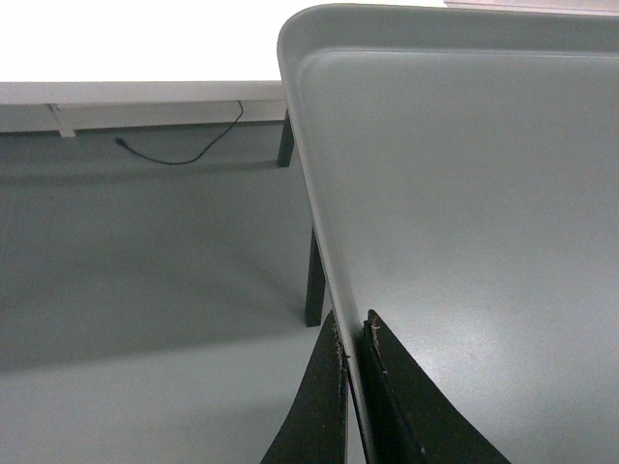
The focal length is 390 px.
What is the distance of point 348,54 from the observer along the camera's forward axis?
15.8cm

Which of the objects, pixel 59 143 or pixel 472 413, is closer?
pixel 472 413

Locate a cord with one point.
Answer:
[182, 163]

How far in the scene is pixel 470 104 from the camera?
0.162 metres

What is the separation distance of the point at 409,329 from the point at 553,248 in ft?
0.195

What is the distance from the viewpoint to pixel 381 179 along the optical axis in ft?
0.433

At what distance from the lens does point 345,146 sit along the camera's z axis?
13.8 cm

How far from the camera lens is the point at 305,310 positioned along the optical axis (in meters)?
1.003

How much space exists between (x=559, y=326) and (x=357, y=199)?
6.9cm

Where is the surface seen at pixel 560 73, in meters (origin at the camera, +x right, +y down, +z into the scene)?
(0.117, -0.079, 0.183)

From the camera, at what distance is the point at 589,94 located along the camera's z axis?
178mm

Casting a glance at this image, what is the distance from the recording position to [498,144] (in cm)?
15.0

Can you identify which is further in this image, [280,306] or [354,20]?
[280,306]

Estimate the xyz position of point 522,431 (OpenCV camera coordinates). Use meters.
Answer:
(0.050, 0.047, 0.093)

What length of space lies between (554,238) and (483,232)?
24 millimetres

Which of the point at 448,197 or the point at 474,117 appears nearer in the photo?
the point at 448,197

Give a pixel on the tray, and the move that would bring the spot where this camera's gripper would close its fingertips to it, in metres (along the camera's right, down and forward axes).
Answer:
[464,193], offset (0.043, -0.038, 0.033)

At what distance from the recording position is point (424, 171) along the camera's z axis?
137 mm

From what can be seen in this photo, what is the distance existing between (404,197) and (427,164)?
0.019 meters
